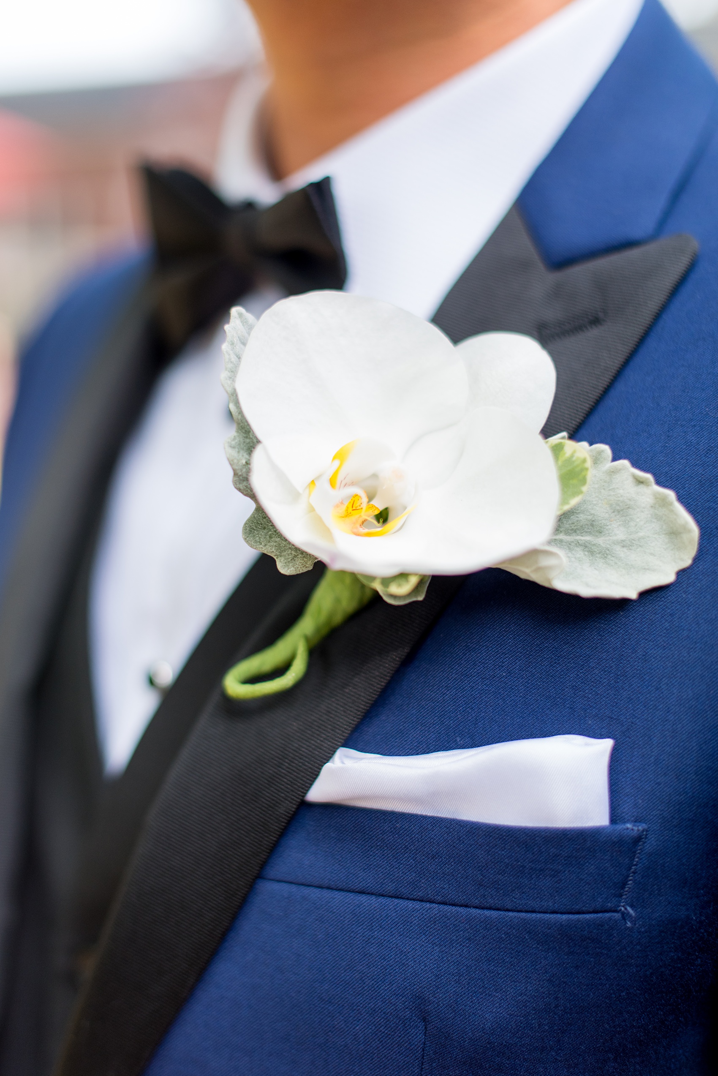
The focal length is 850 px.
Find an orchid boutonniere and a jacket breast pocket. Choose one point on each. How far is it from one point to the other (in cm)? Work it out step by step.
Orchid boutonniere: at (420, 469), depth ≈ 22.9 cm
Jacket breast pocket: at (459, 862), depth ≈ 24.8 cm
Offset in the image plane ≈ 11.4 cm
Depth offset = 24.8 - 22.9 = 1.9 cm
Total distance = sqrt(offset in the image plane^2 + depth offset^2) = sqrt(11.4^2 + 1.9^2) = 11.6 cm
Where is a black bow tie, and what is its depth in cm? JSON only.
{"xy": [234, 248], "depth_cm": 40.9}
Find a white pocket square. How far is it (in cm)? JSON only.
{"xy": [480, 781], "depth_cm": 24.3}
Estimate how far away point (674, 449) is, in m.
0.252
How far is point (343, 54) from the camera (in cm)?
34.1
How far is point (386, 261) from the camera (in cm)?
35.0
